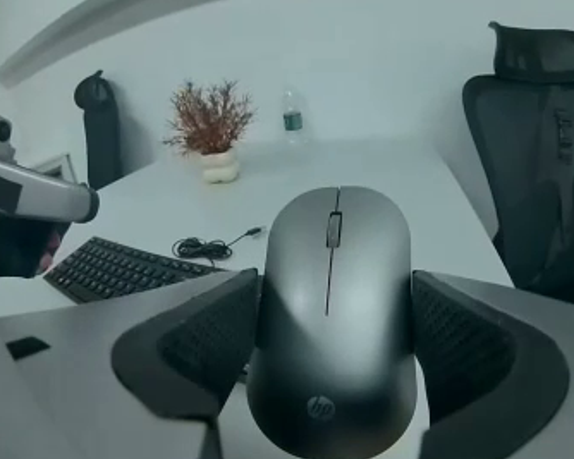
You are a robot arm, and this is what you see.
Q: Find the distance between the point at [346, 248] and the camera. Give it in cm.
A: 9.7
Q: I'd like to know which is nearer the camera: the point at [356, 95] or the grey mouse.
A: grey mouse
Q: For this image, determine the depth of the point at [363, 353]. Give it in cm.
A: 8.8
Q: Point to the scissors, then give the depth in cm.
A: not visible
